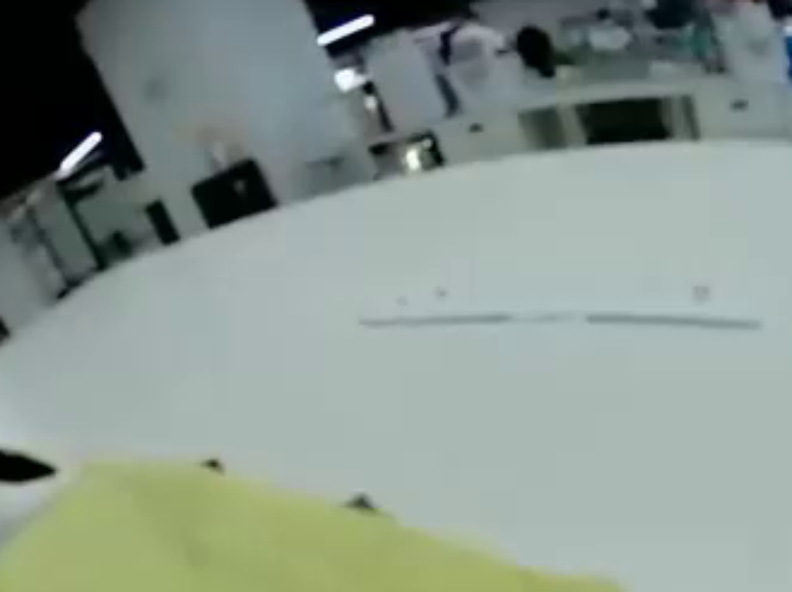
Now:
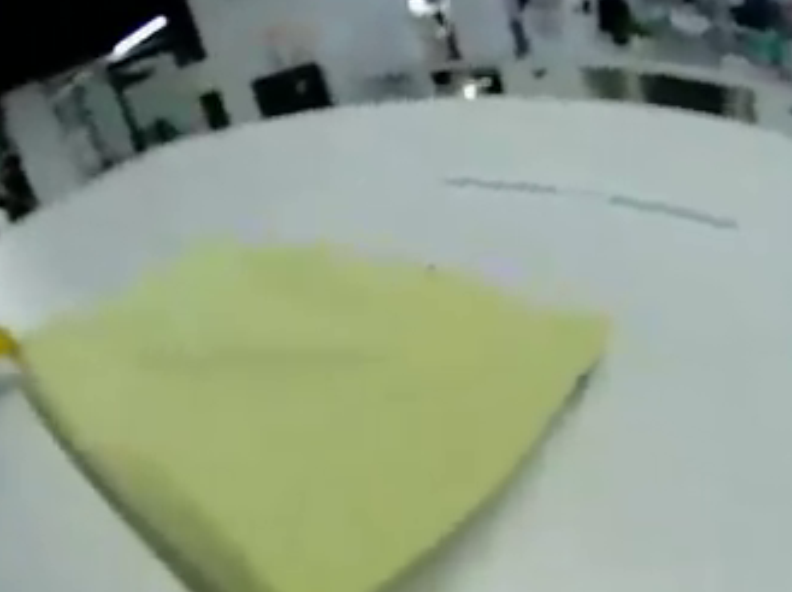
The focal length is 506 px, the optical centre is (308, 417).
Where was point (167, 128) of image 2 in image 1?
[123, 241]
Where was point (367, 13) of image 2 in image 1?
[294, 97]
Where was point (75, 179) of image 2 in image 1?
[40, 302]
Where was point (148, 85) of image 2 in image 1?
[98, 198]
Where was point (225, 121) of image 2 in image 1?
[172, 233]
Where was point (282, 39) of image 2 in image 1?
[215, 138]
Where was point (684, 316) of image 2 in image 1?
[702, 554]
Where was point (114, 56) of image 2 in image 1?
[61, 173]
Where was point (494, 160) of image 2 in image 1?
[426, 273]
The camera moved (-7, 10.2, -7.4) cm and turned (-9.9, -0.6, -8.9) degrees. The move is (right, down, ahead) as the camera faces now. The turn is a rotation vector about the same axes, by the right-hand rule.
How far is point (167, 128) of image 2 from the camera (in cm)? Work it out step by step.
Same point in image 1: (123, 241)
Lens distortion: too large to triangulate
Estimated depth ≈ 492.3 cm
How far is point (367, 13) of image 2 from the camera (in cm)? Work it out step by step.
Same point in image 1: (294, 97)
Lens distortion: too large to triangulate
Estimated depth ≈ 222.1 cm
